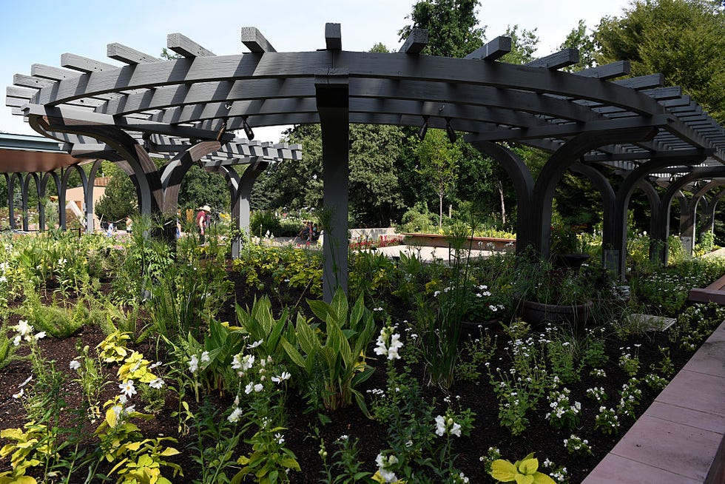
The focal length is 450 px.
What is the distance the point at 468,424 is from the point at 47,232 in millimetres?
8045

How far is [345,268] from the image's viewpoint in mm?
3750

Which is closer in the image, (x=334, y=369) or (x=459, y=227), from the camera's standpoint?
(x=334, y=369)

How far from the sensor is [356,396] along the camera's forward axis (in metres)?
2.41

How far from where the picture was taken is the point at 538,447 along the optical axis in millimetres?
2197

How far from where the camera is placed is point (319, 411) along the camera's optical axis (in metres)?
2.43

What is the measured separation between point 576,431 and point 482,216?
172cm

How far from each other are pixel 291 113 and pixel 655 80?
3632 mm

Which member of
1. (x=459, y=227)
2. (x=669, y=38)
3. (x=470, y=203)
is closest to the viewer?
(x=459, y=227)

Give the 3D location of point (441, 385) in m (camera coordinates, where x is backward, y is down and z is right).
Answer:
(-2.77, 0.89, 0.49)

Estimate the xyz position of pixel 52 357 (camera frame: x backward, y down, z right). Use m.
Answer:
(-3.29, 0.85, -2.29)

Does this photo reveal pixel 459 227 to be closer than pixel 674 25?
Yes

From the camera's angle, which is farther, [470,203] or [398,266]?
[470,203]

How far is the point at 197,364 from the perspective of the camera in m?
2.32

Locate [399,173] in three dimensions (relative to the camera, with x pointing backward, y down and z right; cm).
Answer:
(-2245, -344, 188)

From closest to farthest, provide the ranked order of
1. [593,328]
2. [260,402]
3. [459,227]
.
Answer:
[260,402] < [459,227] < [593,328]

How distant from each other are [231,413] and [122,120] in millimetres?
4484

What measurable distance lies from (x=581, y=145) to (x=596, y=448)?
373 cm

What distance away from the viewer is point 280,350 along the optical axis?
258 cm

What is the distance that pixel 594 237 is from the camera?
12891mm

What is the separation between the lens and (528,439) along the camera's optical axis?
2275 mm

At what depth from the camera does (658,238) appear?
918cm

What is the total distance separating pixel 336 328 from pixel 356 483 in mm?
800
